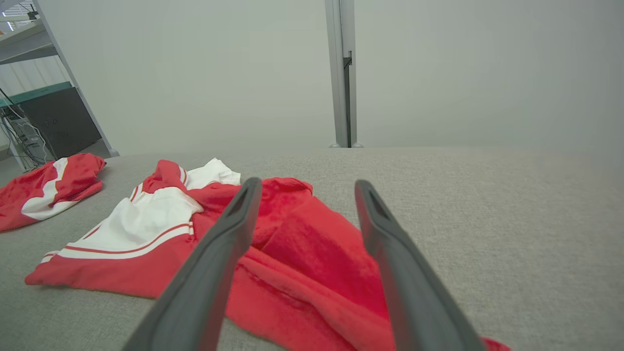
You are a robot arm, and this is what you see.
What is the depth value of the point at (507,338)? 14.5 centimeters
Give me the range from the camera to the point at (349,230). 19.3 centimeters
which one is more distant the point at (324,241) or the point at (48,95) the point at (48,95)
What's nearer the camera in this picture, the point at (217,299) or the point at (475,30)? the point at (217,299)
